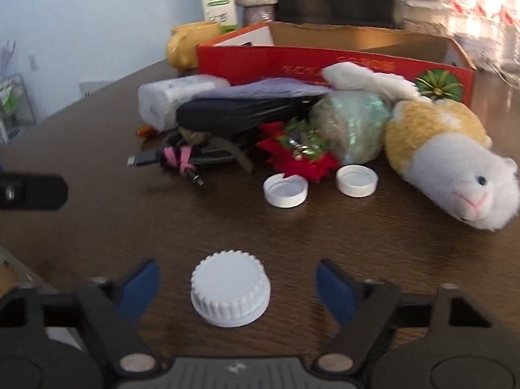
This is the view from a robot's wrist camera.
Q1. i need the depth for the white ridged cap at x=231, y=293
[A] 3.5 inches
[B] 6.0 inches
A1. B

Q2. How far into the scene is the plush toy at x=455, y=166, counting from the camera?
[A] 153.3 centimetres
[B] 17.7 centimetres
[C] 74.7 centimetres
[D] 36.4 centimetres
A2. B

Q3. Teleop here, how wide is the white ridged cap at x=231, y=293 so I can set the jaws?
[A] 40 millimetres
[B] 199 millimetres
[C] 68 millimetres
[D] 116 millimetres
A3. A

